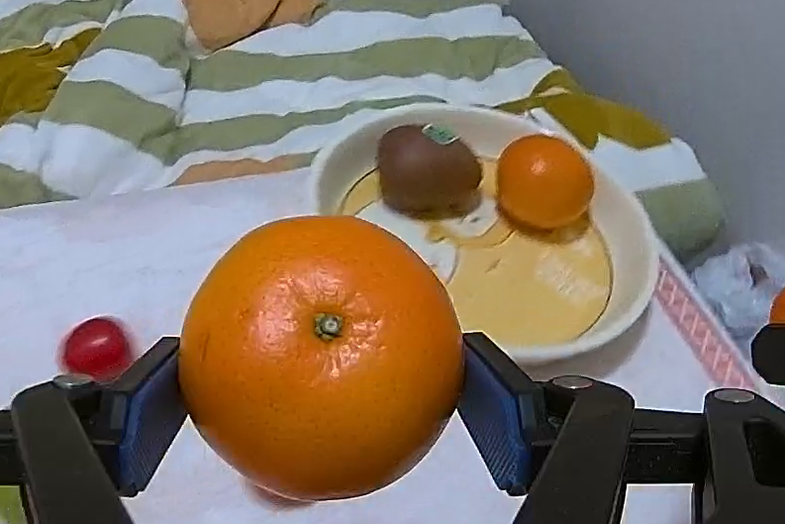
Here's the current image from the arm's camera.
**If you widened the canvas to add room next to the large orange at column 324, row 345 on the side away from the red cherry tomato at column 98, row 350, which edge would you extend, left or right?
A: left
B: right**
B: right

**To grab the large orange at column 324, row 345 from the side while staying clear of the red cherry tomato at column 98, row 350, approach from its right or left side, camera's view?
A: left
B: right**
B: right

